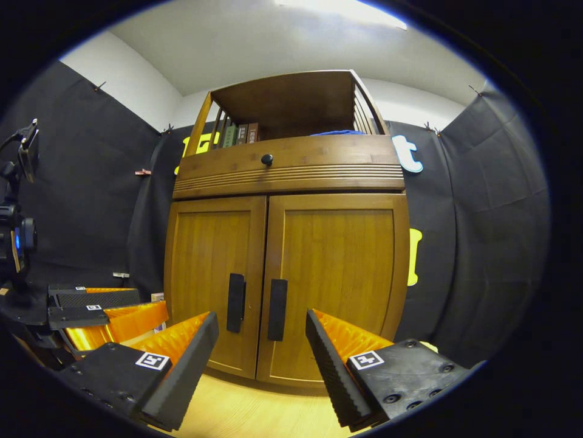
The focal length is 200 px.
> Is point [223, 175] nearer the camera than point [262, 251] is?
No
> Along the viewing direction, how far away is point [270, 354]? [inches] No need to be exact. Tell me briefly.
13in.
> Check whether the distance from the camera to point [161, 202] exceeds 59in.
No
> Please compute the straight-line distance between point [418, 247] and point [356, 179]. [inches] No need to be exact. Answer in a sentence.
I'd say 28in.
